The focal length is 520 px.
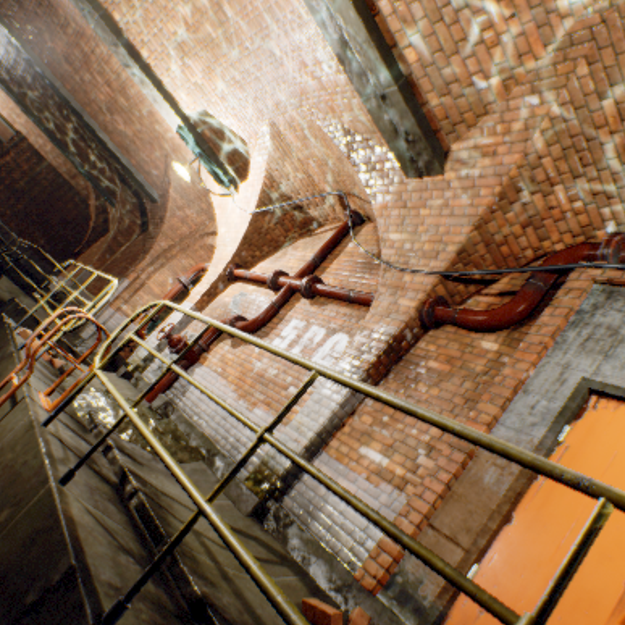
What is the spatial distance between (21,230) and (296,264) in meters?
16.8

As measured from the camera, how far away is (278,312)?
7.79 meters

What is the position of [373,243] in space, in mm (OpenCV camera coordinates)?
(878, -1020, 7658)

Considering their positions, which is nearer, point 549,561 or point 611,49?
point 549,561

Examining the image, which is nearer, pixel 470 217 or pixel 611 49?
pixel 611 49

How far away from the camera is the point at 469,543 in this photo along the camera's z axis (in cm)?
365

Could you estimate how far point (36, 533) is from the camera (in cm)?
254

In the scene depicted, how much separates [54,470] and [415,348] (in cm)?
367

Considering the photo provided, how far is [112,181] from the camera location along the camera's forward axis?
16.9 m

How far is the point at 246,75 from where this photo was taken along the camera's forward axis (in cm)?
735

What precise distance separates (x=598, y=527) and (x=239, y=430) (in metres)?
5.33

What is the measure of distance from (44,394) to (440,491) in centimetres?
362

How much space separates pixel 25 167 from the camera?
2024cm

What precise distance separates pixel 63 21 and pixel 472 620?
39.1 ft

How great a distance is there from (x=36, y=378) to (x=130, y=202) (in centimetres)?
1291

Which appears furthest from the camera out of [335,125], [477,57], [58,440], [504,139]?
[335,125]

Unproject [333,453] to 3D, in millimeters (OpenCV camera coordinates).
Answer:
(192, 1385, 5105)

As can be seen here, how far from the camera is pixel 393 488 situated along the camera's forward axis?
4.42 metres

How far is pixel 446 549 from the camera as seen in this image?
12.1ft

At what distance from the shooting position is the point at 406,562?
3797 millimetres

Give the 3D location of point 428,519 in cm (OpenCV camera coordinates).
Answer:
(86, 156, 394)

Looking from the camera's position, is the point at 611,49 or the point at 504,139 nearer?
the point at 611,49

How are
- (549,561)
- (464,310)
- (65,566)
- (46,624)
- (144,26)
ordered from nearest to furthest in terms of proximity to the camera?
1. (46,624)
2. (65,566)
3. (549,561)
4. (464,310)
5. (144,26)
